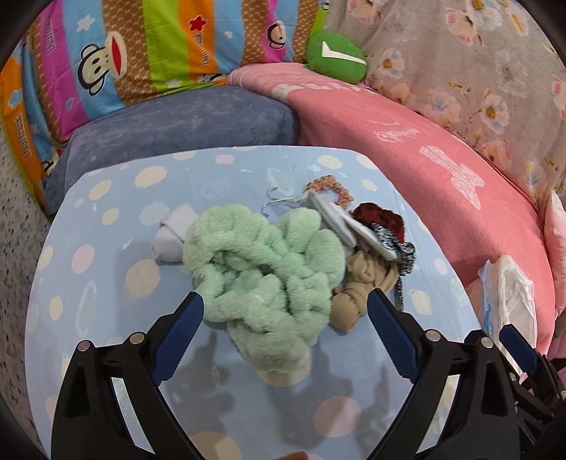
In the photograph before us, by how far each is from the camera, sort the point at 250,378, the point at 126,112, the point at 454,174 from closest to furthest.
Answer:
the point at 250,378 → the point at 454,174 → the point at 126,112

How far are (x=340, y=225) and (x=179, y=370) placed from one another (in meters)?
0.220

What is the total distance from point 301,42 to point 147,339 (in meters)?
1.274

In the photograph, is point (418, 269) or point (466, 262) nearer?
point (418, 269)

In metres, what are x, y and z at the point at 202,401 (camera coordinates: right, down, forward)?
(-0.073, 0.154, 0.140)

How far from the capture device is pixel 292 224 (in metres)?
0.203

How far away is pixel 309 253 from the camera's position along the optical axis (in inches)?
7.54

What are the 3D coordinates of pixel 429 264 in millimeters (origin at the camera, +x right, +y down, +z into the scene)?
(227, 53, 280)

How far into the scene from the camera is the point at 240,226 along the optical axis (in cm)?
18.0

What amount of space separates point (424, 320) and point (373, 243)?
0.132m

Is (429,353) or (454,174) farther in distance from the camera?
(454,174)

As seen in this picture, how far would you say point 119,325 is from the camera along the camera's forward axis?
0.166 metres

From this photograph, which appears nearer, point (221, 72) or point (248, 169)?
point (248, 169)

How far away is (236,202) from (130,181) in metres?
0.208

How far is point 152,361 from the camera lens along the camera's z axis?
0.191 ft

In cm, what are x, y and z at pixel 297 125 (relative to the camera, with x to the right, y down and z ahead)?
(4.7, -35.1, 67.1)

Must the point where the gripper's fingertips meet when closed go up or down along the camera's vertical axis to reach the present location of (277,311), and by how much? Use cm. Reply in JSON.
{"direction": "down", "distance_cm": 2.1}

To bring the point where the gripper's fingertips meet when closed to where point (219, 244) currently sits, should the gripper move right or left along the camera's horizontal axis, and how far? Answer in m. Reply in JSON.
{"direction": "left", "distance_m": 0.052}

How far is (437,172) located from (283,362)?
492 millimetres

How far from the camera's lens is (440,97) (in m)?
0.689

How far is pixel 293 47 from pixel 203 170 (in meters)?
0.967

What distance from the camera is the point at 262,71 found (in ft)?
2.419

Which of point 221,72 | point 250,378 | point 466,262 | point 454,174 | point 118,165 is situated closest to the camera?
point 250,378

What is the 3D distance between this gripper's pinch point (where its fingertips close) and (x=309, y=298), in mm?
51

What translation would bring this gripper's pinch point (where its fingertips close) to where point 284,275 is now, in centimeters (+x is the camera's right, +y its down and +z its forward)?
(0.1, 0.6, 6.2)

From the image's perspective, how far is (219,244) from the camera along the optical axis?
0.563ft

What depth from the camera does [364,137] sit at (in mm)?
485
